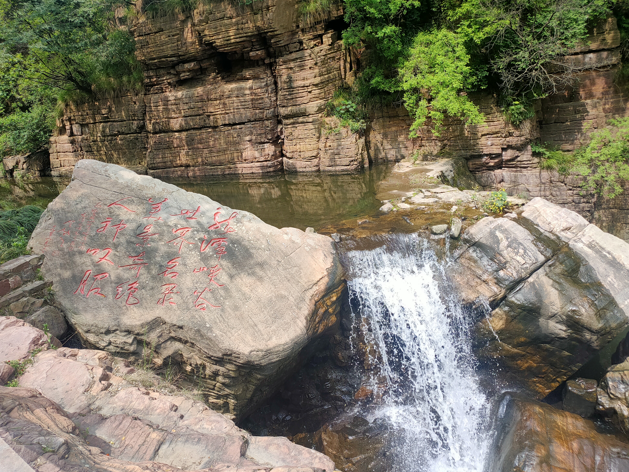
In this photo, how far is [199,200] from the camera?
17.2ft

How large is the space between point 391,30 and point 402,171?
3.50m

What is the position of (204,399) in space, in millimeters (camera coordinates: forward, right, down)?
(4590, -1365, 2021)

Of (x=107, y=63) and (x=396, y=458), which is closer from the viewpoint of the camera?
(x=396, y=458)

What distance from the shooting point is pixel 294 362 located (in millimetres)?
4971

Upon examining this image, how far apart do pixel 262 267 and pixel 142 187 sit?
6.74 ft

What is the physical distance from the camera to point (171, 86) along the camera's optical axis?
12869mm

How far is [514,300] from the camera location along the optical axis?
17.5 feet

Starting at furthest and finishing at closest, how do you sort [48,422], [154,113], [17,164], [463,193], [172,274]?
[17,164] → [154,113] → [463,193] → [172,274] → [48,422]

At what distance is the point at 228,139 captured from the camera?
40.3ft

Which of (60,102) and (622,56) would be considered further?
(60,102)

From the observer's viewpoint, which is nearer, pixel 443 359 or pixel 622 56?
pixel 443 359

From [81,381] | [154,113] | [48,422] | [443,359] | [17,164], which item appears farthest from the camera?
[17,164]

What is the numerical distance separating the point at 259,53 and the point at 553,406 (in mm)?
11222

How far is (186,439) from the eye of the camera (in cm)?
338

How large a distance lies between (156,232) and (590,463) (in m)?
5.79

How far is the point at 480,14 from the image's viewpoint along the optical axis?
27.8ft

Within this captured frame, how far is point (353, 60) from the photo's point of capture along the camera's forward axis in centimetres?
1089

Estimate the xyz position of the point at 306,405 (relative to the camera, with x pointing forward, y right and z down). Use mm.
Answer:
(5418, -111, 2489)

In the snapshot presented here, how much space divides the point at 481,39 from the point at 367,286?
21.7 ft

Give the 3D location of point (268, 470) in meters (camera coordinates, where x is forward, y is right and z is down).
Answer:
(3.17, -0.40, 2.01)

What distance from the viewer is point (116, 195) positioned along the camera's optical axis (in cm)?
511

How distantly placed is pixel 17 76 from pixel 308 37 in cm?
1112
